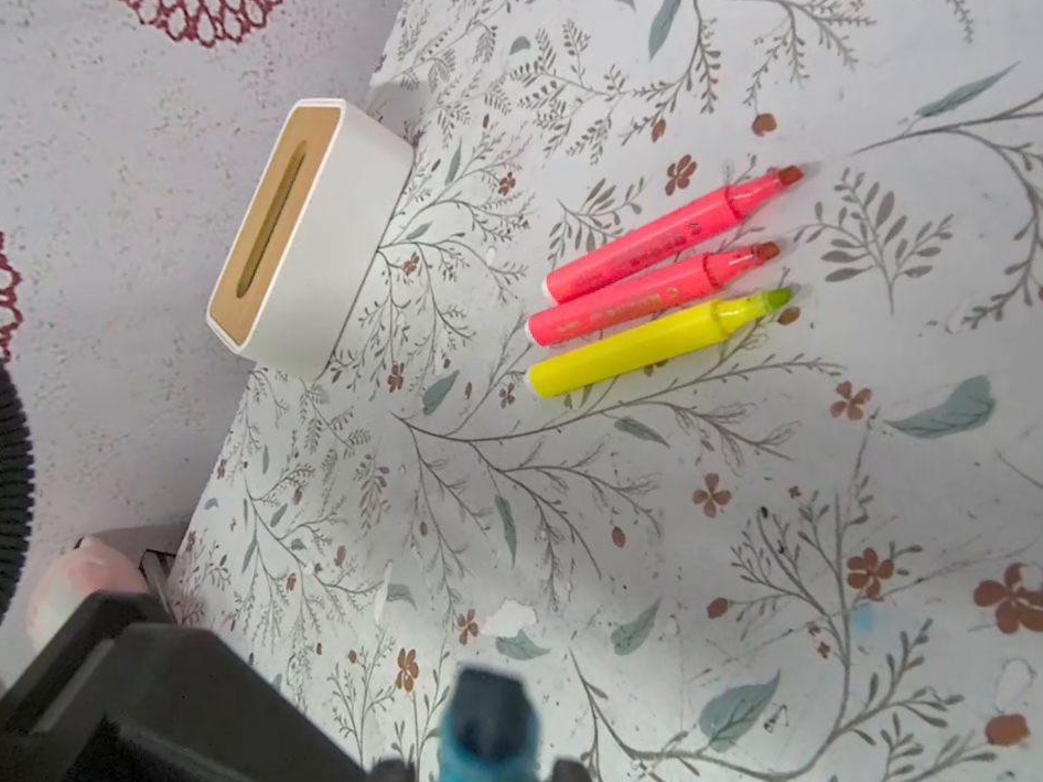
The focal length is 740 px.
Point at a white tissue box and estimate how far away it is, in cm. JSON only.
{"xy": [339, 163], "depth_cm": 49.7}
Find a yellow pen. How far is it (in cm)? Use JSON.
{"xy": [669, 338], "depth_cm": 28.2}
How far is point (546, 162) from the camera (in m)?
0.401
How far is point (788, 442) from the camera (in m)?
0.244
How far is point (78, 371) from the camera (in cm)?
64.1
